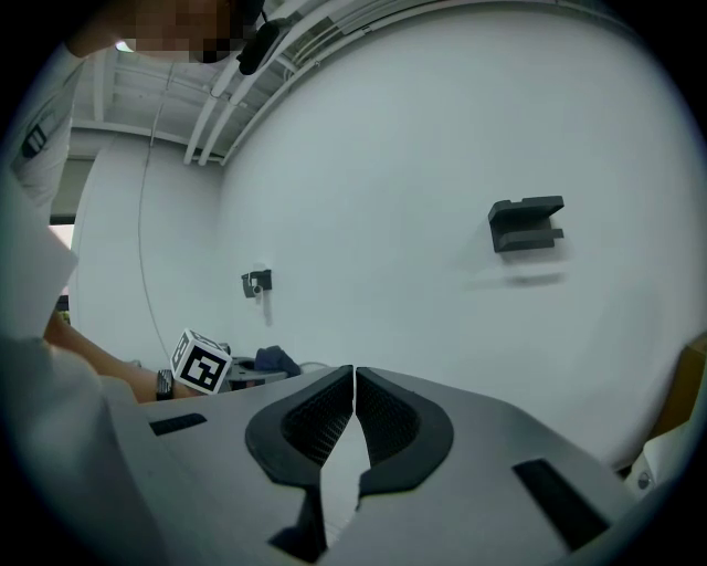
Distance of the point at [441, 326] from camera < 8 in? Return a boolean. Answer: False
Okay, the point at [410, 338] versus the point at [211, 371]: which one's closer to the camera? Answer: point at [211, 371]
From the camera, how far is the point at [495, 385]? I need it in inches. Answer: 13.4
How big is the depth gap between the point at [206, 291] and the point at [373, 150]? I need it in inches. Answer: 30.7
Between the point at [410, 338] and the point at [439, 381], what's the distance? I need it in inches. Answer: 6.3
